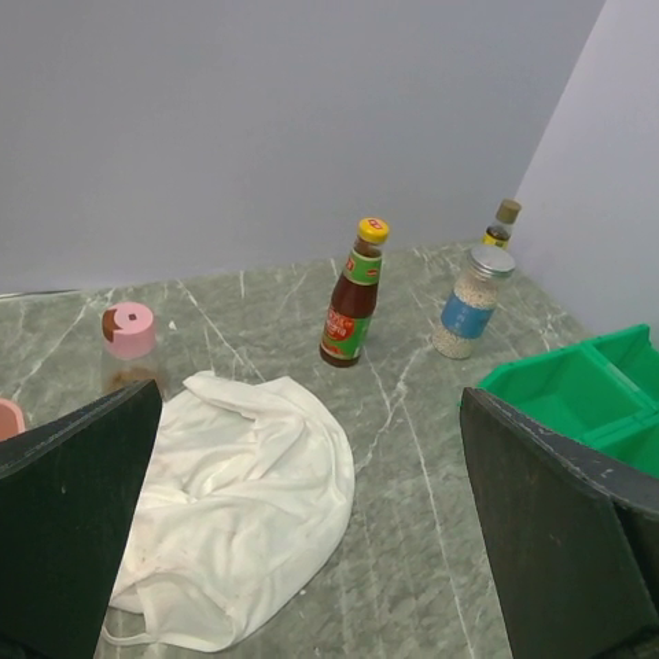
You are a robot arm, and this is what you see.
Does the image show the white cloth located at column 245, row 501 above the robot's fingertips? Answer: No.
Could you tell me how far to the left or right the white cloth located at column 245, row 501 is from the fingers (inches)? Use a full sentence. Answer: The left/right gap between the gripper fingers and the white cloth measures 2.8 in to the left.
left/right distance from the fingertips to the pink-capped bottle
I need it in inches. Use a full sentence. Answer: The left/right gap between the gripper fingers and the pink-capped bottle measures 7.5 in to the left.
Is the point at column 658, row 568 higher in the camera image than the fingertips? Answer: No.
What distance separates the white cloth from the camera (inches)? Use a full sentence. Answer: From the viewpoint of this photo, the white cloth is 18.9 in away.
